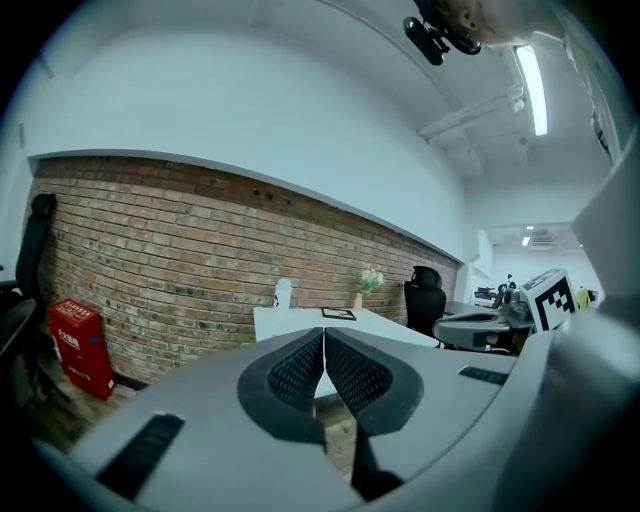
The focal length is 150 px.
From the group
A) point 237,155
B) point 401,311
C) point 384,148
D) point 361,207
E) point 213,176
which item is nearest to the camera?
point 237,155

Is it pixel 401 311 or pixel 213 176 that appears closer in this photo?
pixel 213 176

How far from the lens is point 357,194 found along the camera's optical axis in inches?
34.99

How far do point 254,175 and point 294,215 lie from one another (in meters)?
0.31

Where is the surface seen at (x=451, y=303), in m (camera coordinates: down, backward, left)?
(0.759, -1.867, -2.041)

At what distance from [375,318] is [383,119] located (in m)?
1.66

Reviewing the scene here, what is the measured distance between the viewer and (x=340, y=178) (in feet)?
2.72

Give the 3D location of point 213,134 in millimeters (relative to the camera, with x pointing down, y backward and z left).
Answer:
(-576, -513, 511)

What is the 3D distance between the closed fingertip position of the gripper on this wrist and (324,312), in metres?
0.79

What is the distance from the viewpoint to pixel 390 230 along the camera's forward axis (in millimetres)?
1244

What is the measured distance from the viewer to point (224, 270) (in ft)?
2.29

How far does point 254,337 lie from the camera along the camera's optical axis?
0.76 m

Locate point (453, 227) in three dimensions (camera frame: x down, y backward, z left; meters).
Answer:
(-0.386, -1.693, -1.851)

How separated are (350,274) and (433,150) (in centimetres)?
206.6

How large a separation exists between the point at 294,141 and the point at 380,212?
70.0 centimetres

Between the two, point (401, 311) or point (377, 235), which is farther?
point (401, 311)

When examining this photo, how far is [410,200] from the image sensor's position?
3.791 feet

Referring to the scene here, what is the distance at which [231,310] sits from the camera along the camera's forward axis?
707mm

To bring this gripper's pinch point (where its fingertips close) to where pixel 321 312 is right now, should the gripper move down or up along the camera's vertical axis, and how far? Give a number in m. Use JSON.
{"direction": "down", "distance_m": 0.289}

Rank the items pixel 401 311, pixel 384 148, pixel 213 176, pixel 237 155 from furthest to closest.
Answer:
pixel 401 311, pixel 384 148, pixel 213 176, pixel 237 155

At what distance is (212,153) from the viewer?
1.728 feet

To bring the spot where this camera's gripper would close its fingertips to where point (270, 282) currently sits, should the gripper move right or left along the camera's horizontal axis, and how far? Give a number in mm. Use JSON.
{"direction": "left", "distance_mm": 286}

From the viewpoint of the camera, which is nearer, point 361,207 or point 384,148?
point 361,207

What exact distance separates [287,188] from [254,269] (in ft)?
1.56

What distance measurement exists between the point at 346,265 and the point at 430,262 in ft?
4.26

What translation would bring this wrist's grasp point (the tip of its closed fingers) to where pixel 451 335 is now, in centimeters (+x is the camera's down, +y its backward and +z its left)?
(4.5, -2.7, -15.1)

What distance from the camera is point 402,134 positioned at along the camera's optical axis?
3.820 feet
